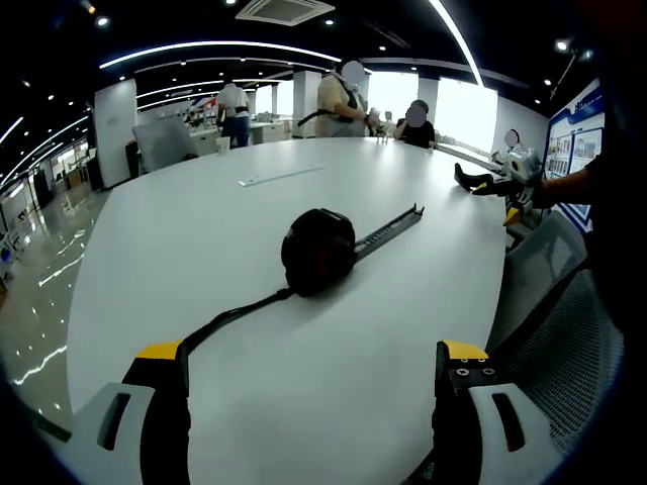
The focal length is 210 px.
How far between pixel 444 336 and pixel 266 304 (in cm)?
20.8

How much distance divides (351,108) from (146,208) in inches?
59.32

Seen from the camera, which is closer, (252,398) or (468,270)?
(252,398)

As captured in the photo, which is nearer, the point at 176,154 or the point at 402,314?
the point at 402,314

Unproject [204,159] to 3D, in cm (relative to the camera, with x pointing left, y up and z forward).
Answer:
(53.6, 40.6, 84.6)

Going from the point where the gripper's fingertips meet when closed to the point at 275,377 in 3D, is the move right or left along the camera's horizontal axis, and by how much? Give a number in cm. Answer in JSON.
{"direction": "left", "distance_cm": 4.2}

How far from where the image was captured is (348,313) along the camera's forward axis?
22.7 centimetres

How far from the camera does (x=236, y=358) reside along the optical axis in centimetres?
17.3

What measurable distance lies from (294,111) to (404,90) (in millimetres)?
3198

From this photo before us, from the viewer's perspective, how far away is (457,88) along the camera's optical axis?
316.8 cm

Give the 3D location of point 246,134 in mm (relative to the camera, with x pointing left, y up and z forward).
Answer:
(1010, 1542, 2579)

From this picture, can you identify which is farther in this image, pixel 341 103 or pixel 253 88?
pixel 253 88

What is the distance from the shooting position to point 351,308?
0.233m

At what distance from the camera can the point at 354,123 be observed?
4.984 ft

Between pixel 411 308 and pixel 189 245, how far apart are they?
347mm

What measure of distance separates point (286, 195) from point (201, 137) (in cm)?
298.6

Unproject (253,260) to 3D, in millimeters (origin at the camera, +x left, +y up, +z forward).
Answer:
(92, -21, 291)

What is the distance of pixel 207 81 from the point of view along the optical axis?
3.991 m

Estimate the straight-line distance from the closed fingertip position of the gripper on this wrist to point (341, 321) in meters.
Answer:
0.107

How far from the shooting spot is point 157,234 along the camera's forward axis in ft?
1.087

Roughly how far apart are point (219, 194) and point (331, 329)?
43.5cm

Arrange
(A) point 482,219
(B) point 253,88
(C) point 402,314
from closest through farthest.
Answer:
(C) point 402,314, (A) point 482,219, (B) point 253,88

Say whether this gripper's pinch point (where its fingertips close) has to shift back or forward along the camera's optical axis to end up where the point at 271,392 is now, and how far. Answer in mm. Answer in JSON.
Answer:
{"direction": "forward", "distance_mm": 35}

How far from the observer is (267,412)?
0.135 m

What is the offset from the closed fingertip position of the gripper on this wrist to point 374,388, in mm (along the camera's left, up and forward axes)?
(-47, -71, 41)

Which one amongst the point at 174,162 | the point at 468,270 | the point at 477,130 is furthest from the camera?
the point at 477,130

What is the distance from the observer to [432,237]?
363 mm
